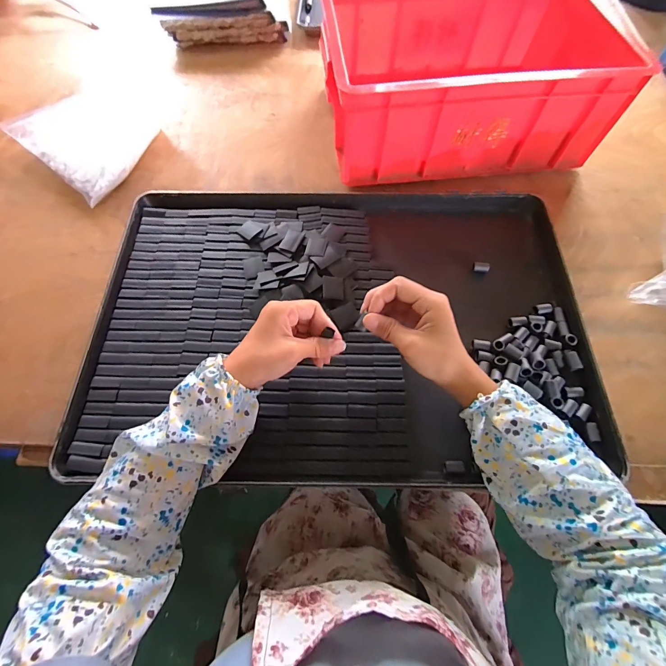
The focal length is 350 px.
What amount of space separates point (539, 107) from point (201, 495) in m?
1.129

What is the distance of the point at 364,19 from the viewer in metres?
0.576

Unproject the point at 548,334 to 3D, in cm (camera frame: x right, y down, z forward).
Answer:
(26.6, 0.2, 43.1)

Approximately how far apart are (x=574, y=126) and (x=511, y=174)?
0.306 feet

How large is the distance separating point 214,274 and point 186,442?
0.239m

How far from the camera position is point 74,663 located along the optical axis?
22.7 centimetres

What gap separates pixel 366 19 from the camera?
576 mm

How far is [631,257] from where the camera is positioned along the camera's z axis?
0.486 meters

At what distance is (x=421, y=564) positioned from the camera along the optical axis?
472mm

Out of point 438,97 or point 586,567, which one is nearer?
point 586,567

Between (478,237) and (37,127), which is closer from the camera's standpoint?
(478,237)

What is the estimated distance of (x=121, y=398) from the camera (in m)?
0.396

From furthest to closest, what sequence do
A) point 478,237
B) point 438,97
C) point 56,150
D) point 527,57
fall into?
point 527,57 > point 56,150 > point 478,237 > point 438,97

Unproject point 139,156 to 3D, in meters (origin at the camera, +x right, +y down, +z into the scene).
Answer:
(-0.314, -0.287, 0.566)

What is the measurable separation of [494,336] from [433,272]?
118 mm

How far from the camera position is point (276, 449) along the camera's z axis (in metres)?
0.368

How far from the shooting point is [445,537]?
0.494m

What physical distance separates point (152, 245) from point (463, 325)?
0.433 metres

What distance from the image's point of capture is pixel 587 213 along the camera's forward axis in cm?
52.1

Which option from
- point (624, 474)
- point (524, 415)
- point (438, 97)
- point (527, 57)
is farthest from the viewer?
point (527, 57)

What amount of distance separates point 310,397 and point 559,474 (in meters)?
0.244

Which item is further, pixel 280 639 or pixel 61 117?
pixel 61 117

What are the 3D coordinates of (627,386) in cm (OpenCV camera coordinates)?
(34.8, 6.4, 41.2)
